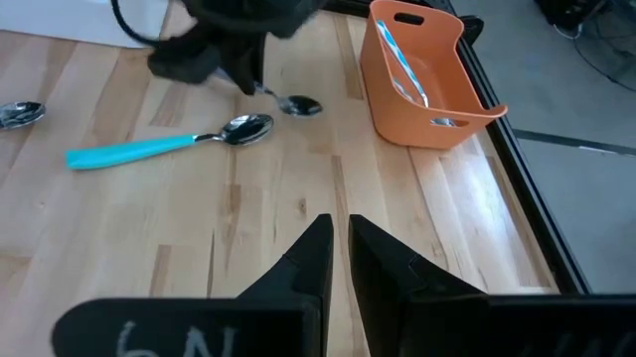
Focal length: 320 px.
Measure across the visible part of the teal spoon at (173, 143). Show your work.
True span ~ 19.2 cm
Edge pixels: (68, 165), (272, 124)
Span in pixels = sqrt((272 - 68)**2 + (165 - 124)**2) = 208 px
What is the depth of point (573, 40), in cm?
269.0
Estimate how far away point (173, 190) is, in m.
0.302
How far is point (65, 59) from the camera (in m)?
0.355
